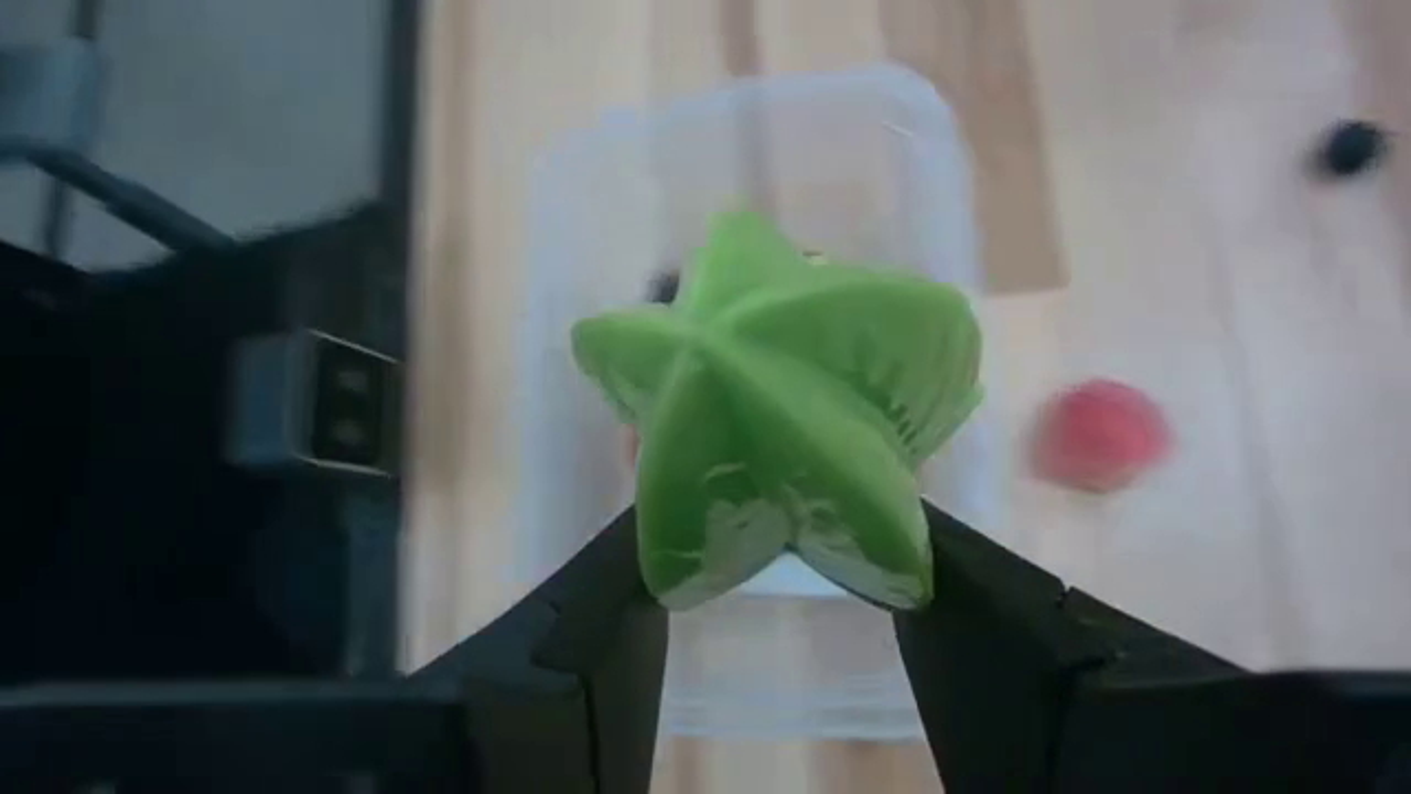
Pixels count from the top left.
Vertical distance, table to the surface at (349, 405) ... 3.3 cm
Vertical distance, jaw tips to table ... 11.9 cm
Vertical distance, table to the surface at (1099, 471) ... 1.6 cm
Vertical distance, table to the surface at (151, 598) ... 0.0 cm
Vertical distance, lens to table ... 22.9 cm
